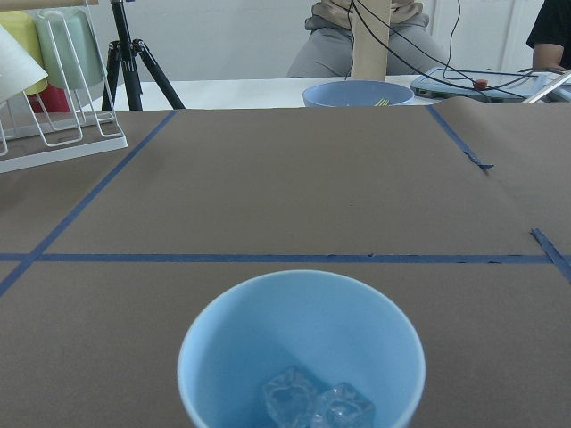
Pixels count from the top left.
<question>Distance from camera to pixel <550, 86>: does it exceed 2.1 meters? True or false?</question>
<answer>False</answer>
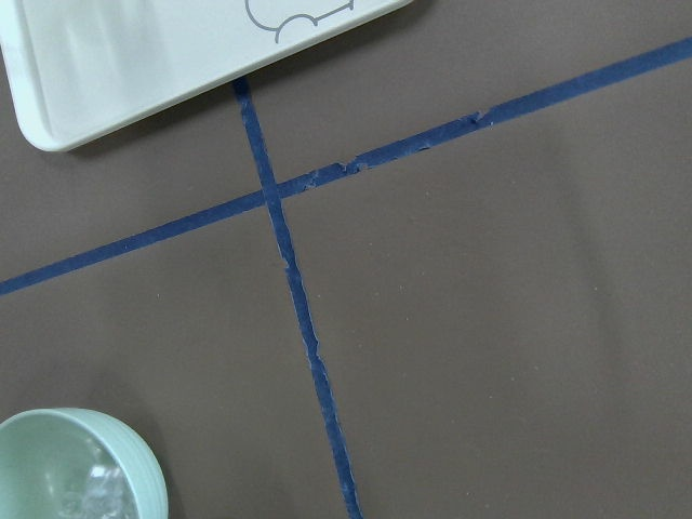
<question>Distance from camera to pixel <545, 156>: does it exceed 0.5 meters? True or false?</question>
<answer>False</answer>
